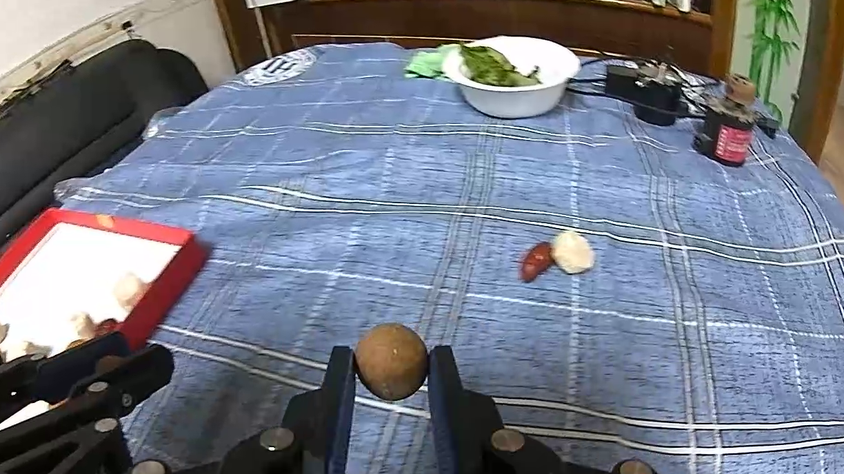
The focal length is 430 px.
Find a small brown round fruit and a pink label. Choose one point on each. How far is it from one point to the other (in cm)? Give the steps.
Small brown round fruit: at (390, 355), depth ≈ 11.2 cm
Pink label: at (731, 147), depth ≈ 30.2 cm
Offset in the image plane ≈ 35.7 cm
Depth offset = 30.2 - 11.2 = 19.0 cm
Straight-line distance = √(offset in the image plane² + depth offset²) = √(35.7² + 19.0²) = 40.4 cm
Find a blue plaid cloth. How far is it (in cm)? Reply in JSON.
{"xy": [731, 346], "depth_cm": 18.5}
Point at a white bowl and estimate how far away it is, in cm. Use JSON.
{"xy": [528, 53], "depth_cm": 44.0}
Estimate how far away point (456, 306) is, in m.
0.250
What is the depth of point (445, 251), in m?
0.285
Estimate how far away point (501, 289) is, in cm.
25.4
